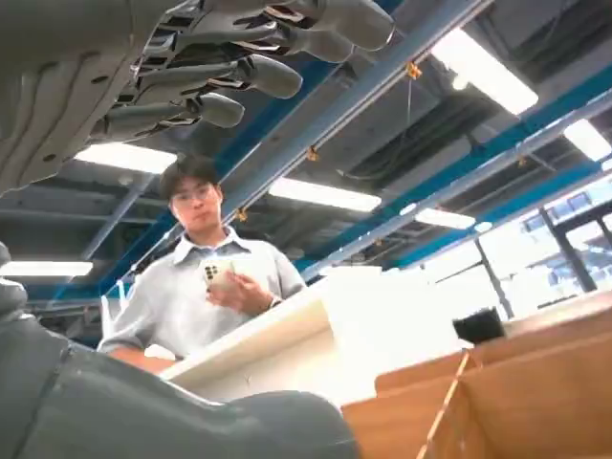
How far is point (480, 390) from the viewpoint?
23.7cm

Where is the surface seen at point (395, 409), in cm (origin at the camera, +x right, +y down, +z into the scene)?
(5.9, 12.0, 27.2)

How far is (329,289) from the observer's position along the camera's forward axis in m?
0.447

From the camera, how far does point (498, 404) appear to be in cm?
23.0

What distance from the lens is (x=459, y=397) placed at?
0.773 feet

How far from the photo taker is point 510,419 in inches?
8.90

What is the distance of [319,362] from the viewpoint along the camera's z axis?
690 millimetres

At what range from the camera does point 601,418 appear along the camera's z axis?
197mm

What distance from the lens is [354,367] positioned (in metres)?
0.417

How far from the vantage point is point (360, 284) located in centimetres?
48.0

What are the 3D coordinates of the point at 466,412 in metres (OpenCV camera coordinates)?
(0.092, 0.105, 0.234)
